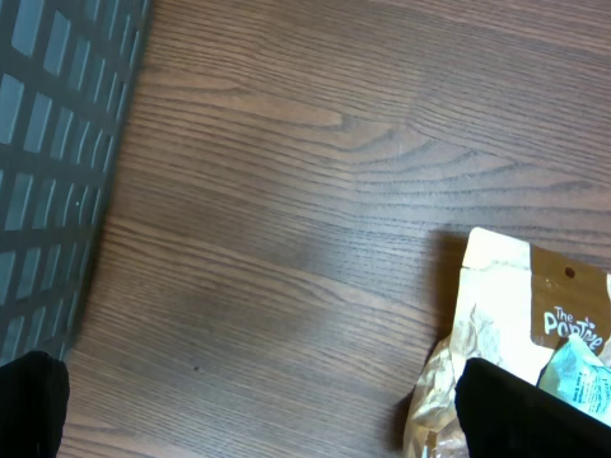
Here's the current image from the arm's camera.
horizontal and vertical fingertip correction for the packet @ (593, 387): right 19.5 cm and down 11.3 cm
the packet @ (593, 387) depth along approach from the jaw tips: 10.2 cm
